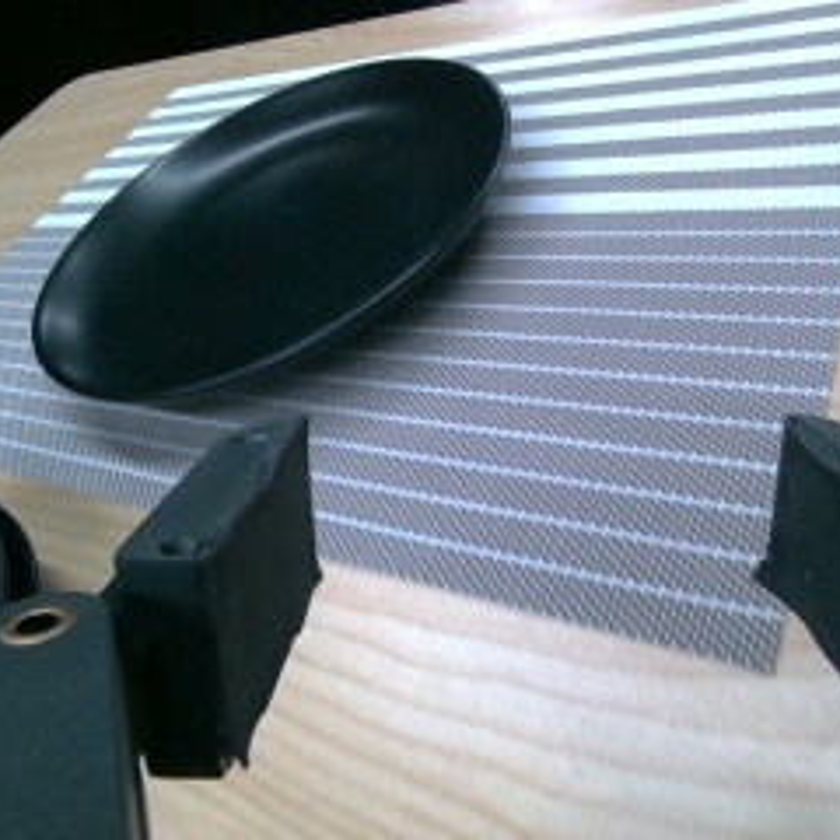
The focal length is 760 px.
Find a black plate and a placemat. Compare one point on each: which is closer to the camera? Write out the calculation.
Black plate: at (267, 236), depth ≈ 33.3 cm
Placemat: at (547, 414), depth ≈ 22.2 cm
Depths: 22.2 < 33.3
Closer to the camera: placemat
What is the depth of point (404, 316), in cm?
27.5
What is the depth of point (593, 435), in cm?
21.2
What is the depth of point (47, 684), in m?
0.059
